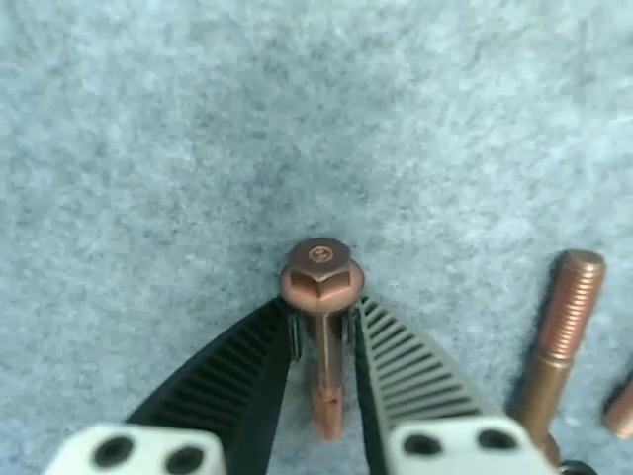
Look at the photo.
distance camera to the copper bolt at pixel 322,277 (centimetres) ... 10
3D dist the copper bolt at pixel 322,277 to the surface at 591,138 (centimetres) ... 6
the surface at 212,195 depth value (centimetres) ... 11
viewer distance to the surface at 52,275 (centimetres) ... 12
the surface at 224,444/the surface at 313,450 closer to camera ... surface at 224,444
